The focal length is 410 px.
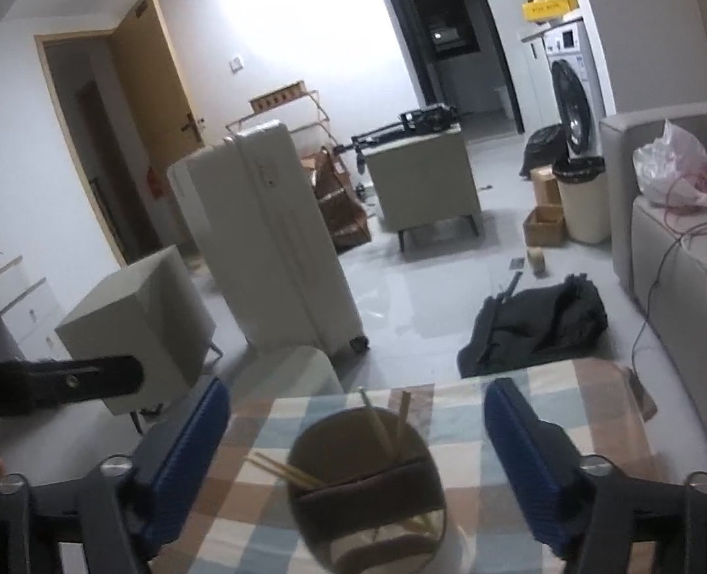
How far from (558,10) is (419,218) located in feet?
4.093

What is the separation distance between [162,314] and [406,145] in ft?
3.695

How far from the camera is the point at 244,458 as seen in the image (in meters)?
0.527

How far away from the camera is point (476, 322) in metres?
1.115

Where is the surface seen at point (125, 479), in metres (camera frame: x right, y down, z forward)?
(-0.050, 0.043, 0.073)

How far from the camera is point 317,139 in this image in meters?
2.581

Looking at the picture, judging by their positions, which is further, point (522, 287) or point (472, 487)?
point (522, 287)

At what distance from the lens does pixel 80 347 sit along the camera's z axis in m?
1.035

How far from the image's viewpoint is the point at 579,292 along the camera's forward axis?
963mm

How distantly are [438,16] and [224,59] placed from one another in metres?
2.845

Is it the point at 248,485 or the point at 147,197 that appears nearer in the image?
the point at 248,485

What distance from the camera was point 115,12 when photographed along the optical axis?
7.940 feet

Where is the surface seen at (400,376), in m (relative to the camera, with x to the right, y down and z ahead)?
(0.129, 0.248, 1.111)

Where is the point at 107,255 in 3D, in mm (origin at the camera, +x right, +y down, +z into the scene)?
(-1654, -196, 2376)

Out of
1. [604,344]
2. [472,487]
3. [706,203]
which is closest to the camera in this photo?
[472,487]

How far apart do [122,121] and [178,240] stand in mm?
1209

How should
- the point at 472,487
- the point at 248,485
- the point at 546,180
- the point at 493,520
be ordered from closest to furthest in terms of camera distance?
the point at 493,520 < the point at 472,487 < the point at 248,485 < the point at 546,180

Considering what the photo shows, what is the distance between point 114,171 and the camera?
3.377 metres

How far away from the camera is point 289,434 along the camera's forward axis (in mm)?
546

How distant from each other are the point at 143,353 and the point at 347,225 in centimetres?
128.1

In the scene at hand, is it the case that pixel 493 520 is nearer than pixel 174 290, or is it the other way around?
pixel 493 520

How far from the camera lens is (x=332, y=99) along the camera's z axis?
2594 millimetres

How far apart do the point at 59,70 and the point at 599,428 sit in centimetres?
429.6
